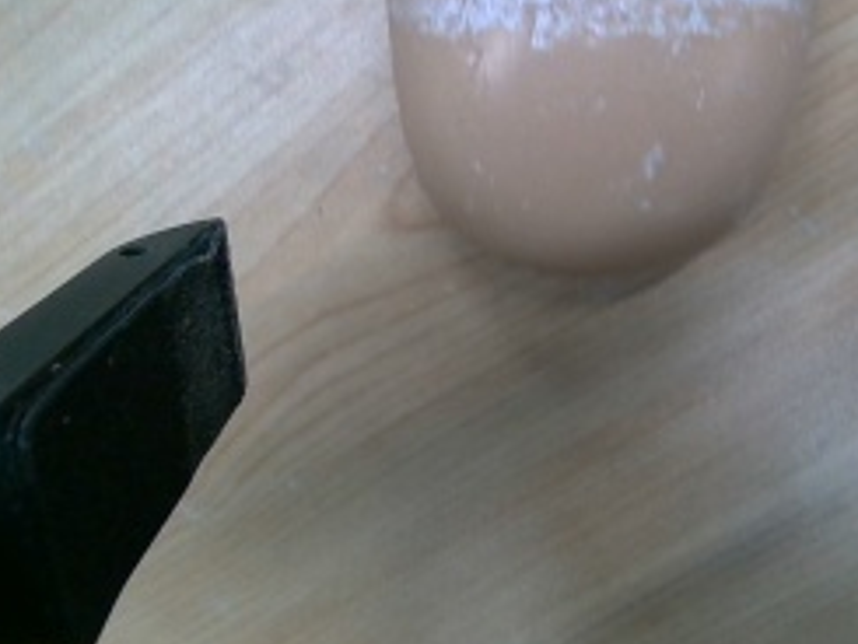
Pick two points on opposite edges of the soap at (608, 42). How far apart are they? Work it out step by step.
True size ≈ 5.4 cm
Edge pixels: (390, 42), (807, 42)
Size in pixels = 807 - 390 = 417 px
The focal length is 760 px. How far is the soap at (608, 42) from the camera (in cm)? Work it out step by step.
Distance = focal length * true size / size in pixels = 760 * 5.4 / 417 = 9.8 cm
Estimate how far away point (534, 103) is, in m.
0.094
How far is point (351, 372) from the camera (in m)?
0.128
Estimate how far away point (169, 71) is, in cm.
12.2
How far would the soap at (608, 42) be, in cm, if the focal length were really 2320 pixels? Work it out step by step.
Distance = focal length * true size / size in pixels = 2320 * 5.4 / 417 = 30.0 cm
